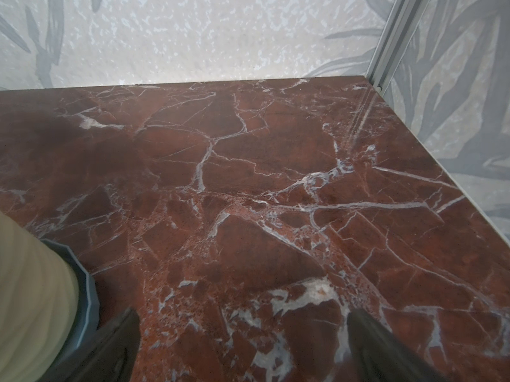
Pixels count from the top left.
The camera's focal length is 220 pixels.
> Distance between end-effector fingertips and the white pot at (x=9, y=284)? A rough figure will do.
The separation between the fingertips and the white pot at (x=9, y=284) measures 11cm.
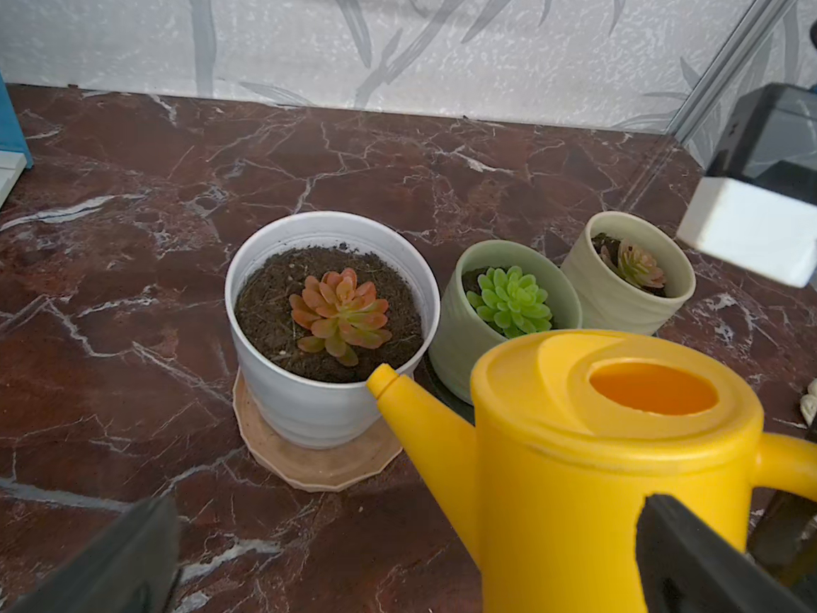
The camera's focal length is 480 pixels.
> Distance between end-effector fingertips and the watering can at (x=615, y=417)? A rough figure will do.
The separation between the fingertips and the watering can at (x=615, y=417) measures 8cm.
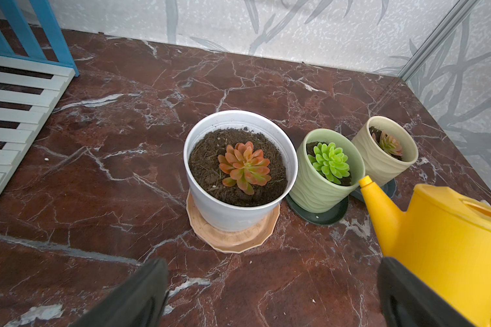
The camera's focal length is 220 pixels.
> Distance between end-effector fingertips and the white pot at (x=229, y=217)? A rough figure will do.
The separation between the fingertips and the white pot at (x=229, y=217) measures 14cm.
